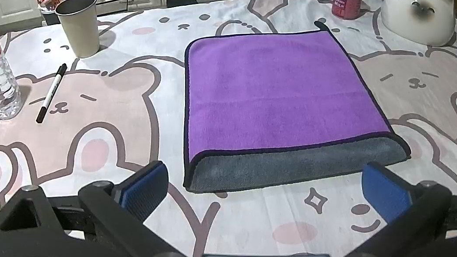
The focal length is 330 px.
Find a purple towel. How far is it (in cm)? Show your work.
Location: (279, 108)
Endpoints: (185, 116), (375, 102)
Size in the image = √((375 - 185)² + (116 - 102)²) = 191 px
True size ≈ 29.2 cm
Depth = focal length × true size / size in the image = 330 × 29.2 / 191 = 50.5 cm
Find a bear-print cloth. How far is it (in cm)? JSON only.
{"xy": [116, 112], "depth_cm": 45.6}
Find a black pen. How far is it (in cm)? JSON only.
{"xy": [62, 69], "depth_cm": 52.0}
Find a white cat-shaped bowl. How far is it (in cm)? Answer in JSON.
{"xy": [418, 15], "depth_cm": 62.1}
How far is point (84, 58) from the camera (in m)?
0.556
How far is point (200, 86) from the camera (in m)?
0.508
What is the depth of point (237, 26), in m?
0.657
